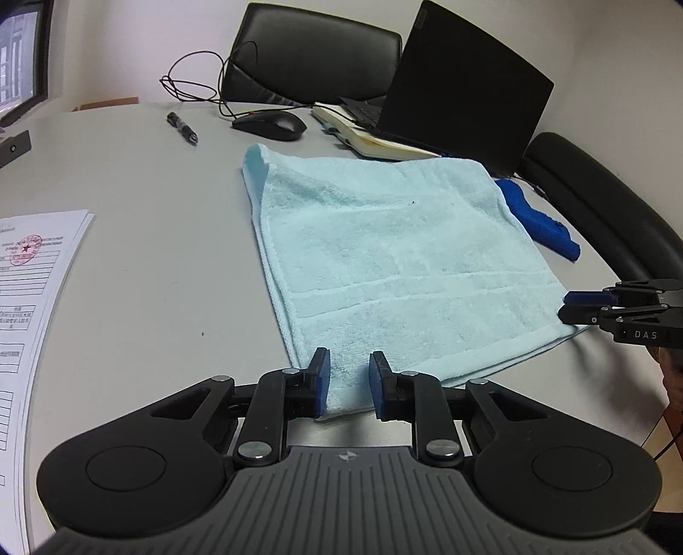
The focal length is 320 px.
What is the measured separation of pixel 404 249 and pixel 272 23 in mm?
824

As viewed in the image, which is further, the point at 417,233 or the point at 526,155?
the point at 526,155

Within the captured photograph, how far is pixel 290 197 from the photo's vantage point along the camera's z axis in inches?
10.02

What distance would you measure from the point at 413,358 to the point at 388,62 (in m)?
0.915

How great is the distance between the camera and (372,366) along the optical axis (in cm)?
13.9

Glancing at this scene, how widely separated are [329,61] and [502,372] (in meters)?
0.882

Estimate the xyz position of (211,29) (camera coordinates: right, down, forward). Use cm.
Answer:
(-66.4, -120.8, 107.5)

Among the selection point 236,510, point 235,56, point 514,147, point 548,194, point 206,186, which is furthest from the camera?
point 548,194

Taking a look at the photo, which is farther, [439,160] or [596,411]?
[439,160]

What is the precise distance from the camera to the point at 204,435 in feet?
0.206

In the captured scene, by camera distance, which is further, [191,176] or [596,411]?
[191,176]

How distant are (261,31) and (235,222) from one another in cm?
75.5

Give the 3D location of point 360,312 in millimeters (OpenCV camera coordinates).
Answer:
(7, 19, 201)

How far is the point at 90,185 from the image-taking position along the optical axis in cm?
23.3

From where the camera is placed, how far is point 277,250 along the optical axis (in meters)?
0.225

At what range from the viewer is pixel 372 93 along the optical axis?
80.7cm

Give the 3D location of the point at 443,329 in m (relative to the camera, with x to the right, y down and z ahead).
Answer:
(0.063, 0.032, 0.209)

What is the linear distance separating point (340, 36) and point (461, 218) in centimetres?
76.8

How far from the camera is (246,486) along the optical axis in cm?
4.9

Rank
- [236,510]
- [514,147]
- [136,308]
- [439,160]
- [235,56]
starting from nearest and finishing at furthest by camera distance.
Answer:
[236,510]
[136,308]
[439,160]
[514,147]
[235,56]

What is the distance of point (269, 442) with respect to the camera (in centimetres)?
6.3

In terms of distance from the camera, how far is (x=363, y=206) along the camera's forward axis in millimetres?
289

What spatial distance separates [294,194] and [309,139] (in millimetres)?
210
